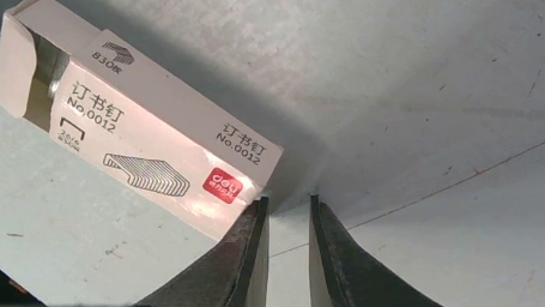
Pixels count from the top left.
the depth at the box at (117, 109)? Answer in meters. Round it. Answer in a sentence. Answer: The box at (117, 109) lies at roughly 0.12 meters from the camera.
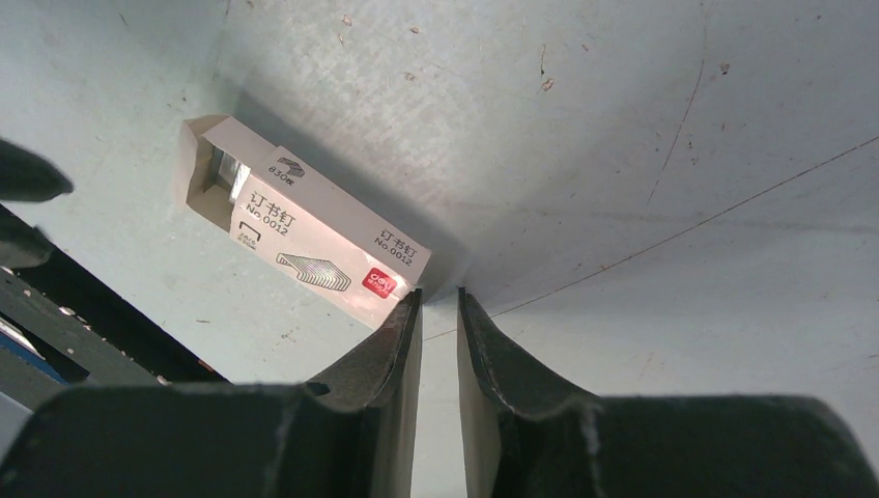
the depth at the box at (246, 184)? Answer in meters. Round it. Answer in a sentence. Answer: The box at (246, 184) lies at roughly 0.12 meters from the camera.
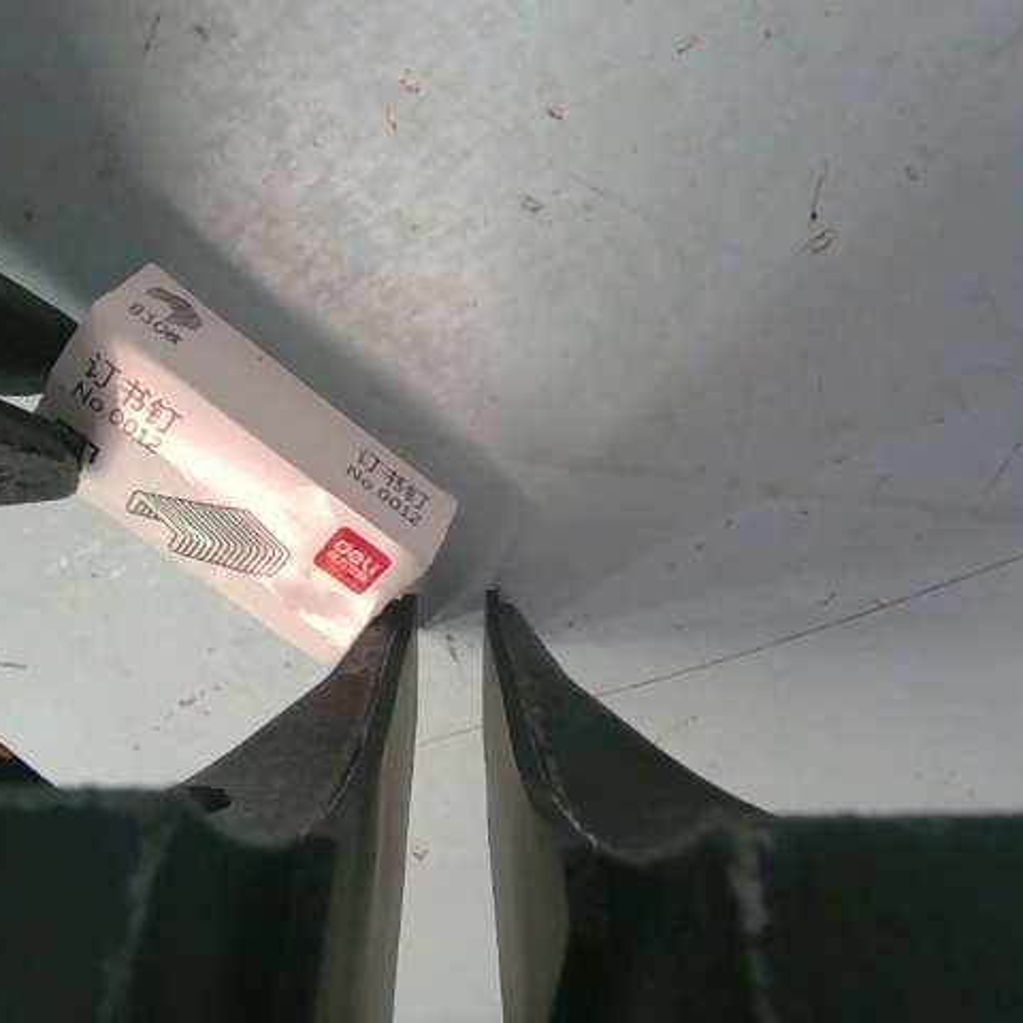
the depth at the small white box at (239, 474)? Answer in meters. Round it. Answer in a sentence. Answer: The small white box at (239, 474) lies at roughly 0.12 meters from the camera.
